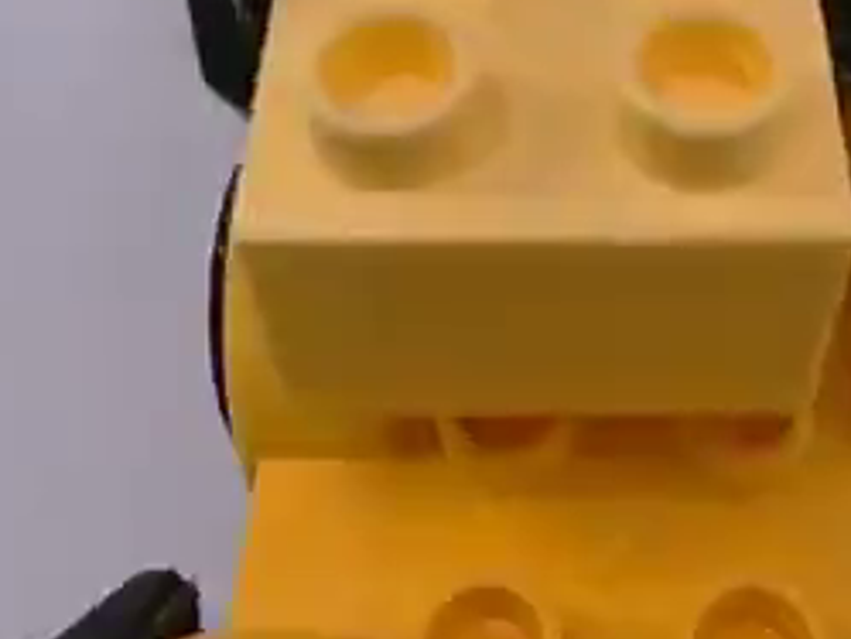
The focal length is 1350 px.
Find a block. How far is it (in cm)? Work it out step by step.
Position in the image: (551, 169)
Edge pixels: (254, 112), (839, 112)
Apparent size = 839 - 254 = 585 px
Physical size ≈ 3.2 cm
Distance from the camera = focal length × physical size / apparent size = 1350 × 3.2 / 585 = 7.4 cm
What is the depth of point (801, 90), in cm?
7.5
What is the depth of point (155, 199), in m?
0.138
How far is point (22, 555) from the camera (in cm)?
11.3
